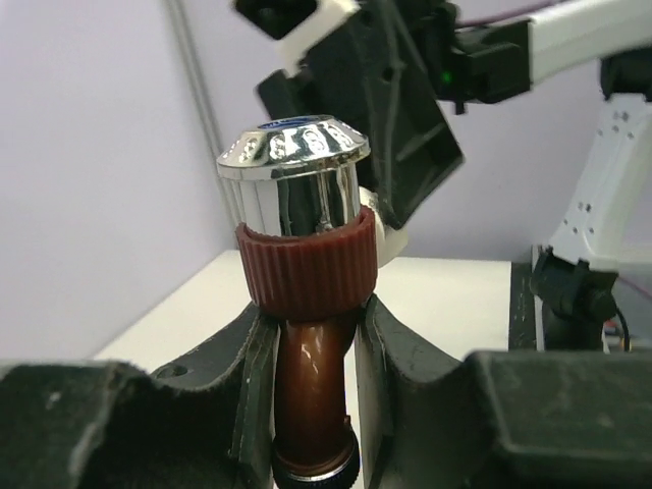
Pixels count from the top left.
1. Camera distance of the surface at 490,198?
80.5 cm
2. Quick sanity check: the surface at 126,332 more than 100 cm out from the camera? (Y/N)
N
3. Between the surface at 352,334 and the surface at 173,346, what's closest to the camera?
the surface at 352,334
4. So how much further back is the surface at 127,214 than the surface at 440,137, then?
56.6 cm
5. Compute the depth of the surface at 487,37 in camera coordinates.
30.1 cm
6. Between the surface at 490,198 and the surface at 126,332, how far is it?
76.9 cm
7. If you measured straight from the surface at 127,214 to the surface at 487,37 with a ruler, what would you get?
72.1 cm
